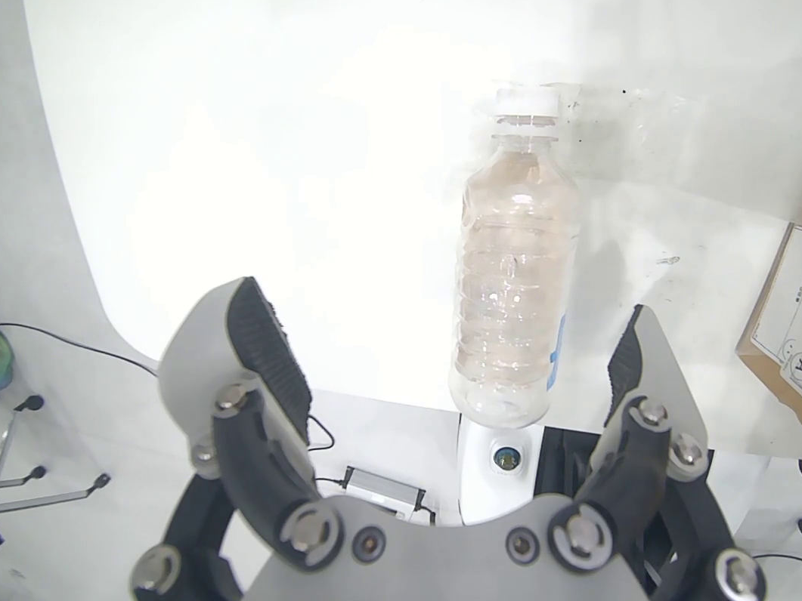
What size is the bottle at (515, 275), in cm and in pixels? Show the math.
Physical size ≈ 17.7 cm
Edge pixels: (502, 428), (532, 88)
Size in pixels = √((532 − 502)² + (428 − 88)²) = 341 px
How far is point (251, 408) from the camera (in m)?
0.083
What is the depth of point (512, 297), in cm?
18.3
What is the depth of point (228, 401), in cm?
8.4
